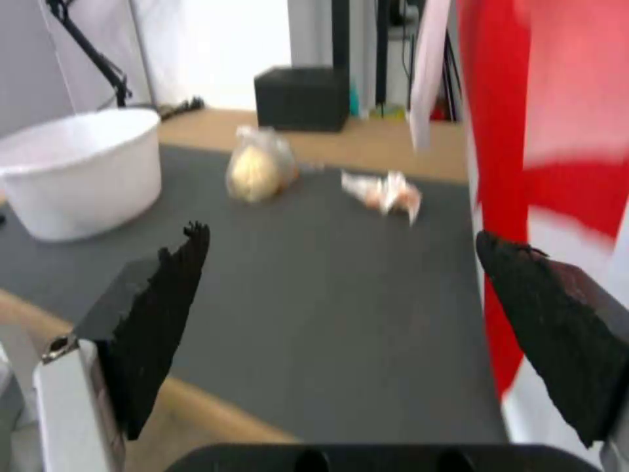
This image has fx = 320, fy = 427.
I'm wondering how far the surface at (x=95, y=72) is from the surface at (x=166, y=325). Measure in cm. ~134.9 cm
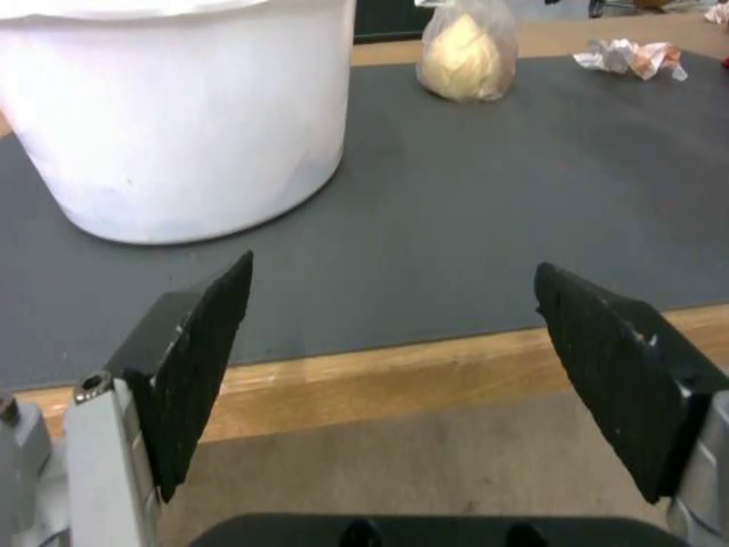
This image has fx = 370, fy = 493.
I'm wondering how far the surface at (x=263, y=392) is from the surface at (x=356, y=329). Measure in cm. ~4.2 cm
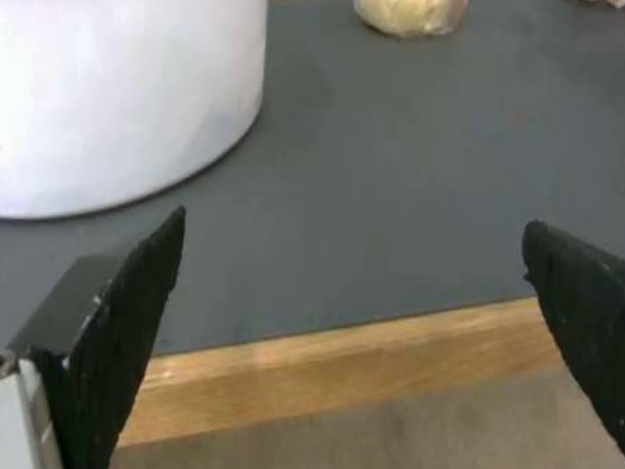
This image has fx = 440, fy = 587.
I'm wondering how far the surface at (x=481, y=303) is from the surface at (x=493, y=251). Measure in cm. ~2.6 cm
